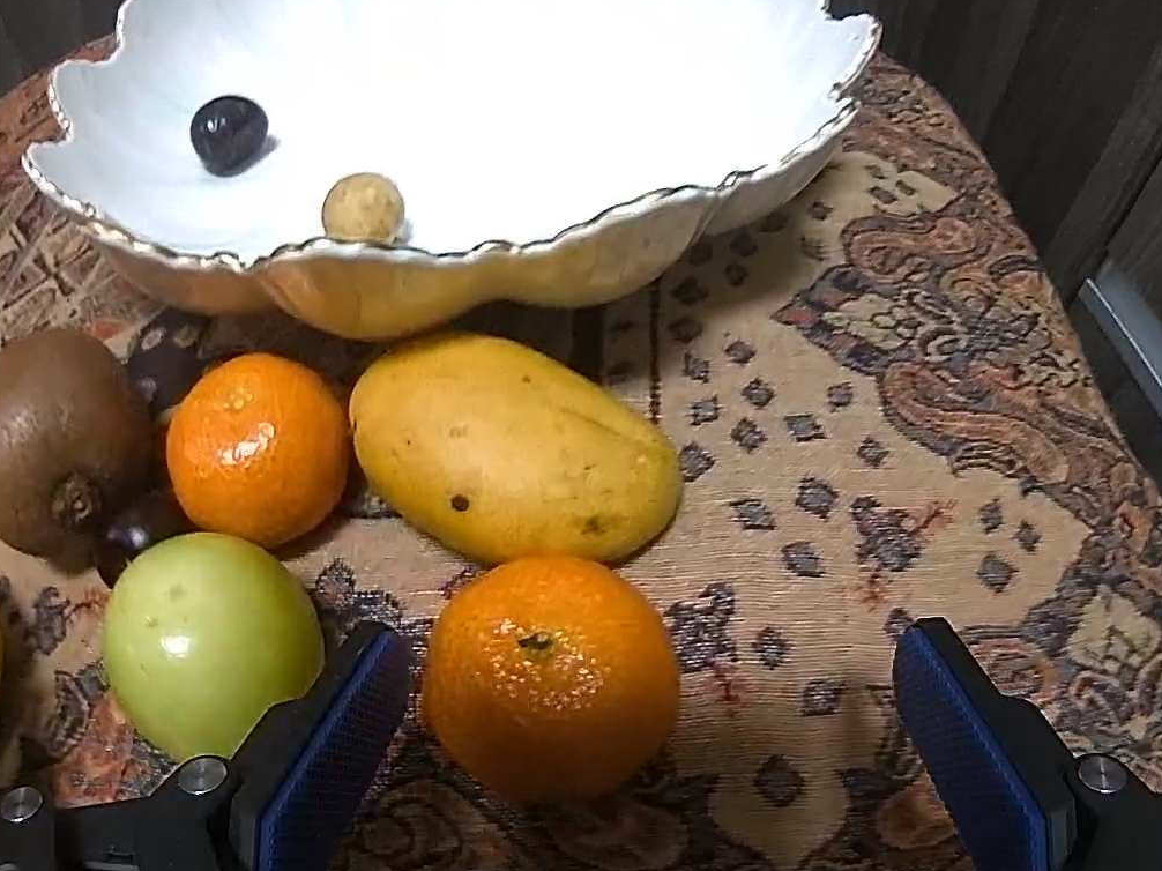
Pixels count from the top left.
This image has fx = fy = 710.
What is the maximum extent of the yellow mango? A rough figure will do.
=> The span of the yellow mango along its longest direction is 74mm.
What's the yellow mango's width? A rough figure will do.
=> The yellow mango measures 47mm across.
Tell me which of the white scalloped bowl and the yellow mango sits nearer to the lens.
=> Checking the white scalloped bowl against the yellow mango, the one with less depth is the yellow mango.
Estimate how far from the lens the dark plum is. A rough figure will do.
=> The dark plum sits 206mm from the camera.
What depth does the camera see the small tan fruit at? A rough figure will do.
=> Relative to the camera, the small tan fruit sits at a depth of 183mm.
